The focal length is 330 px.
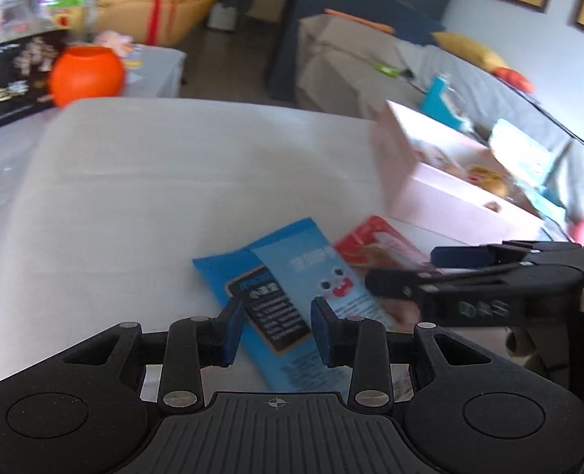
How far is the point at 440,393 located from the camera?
60 millimetres

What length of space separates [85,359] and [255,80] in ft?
7.82

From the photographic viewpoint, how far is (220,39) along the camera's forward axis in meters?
2.91

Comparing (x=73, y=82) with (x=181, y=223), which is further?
(x=73, y=82)

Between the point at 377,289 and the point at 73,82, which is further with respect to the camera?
the point at 73,82

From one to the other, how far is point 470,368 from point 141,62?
1032mm

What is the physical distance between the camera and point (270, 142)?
360mm

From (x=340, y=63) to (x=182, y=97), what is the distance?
0.90 metres

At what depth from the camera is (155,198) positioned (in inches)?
9.41

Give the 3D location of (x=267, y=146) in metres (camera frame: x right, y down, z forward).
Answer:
(-0.027, -0.099, 0.348)

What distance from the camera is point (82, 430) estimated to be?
0.04 meters

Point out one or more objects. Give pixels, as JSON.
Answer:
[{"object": "blue snack packet", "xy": [275, 282]}]

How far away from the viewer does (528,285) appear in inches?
4.99

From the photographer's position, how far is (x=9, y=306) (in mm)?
136

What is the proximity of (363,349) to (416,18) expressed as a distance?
2.16 m

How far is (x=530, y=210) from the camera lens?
34.0 centimetres

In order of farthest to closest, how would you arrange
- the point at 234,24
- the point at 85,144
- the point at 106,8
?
the point at 234,24
the point at 106,8
the point at 85,144

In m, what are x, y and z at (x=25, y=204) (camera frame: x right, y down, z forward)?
(-0.210, -0.024, 0.193)
